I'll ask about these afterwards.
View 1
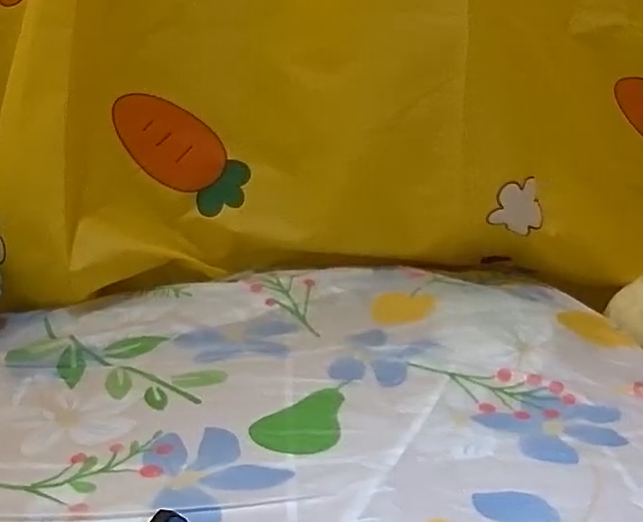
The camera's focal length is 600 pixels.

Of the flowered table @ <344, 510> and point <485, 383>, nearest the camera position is the flowered table @ <344, 510>.
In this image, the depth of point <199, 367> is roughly 45.6 cm.
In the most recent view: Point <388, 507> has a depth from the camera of 28.8 cm.
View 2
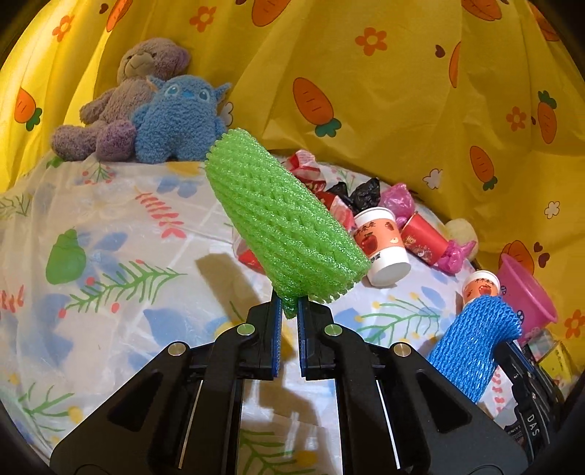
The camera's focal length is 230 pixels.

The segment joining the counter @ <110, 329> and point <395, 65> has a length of 62.4 cm.
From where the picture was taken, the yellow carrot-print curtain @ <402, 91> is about 37.0 cm away.
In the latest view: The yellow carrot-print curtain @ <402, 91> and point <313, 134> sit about 24.9 cm from each other.
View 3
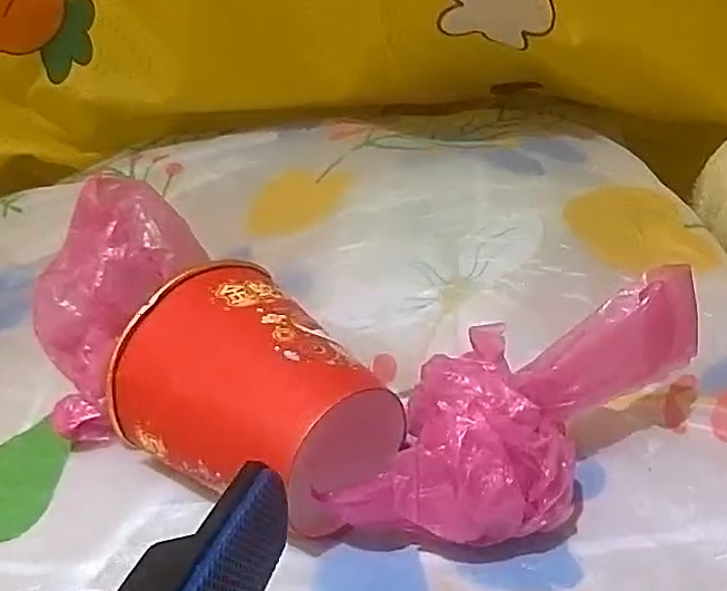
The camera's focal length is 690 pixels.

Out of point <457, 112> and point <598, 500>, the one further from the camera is point <457, 112>.
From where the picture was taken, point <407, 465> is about 18.0 cm away.
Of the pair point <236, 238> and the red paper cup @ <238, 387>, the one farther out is point <236, 238>.
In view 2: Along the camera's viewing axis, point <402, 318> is 21.9 cm out.
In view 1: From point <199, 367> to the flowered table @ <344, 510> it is 20.6 cm.
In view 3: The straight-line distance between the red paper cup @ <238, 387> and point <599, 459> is 11.7 cm.
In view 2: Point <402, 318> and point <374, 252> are 8.4 cm apart.
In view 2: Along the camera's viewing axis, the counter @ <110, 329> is 11.8 cm out.
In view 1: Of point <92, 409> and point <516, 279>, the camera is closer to point <92, 409>.
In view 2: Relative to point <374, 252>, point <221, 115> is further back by 18.9 cm.
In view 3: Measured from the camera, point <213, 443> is 19.6 cm away.
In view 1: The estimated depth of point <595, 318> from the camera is 53.0 cm.
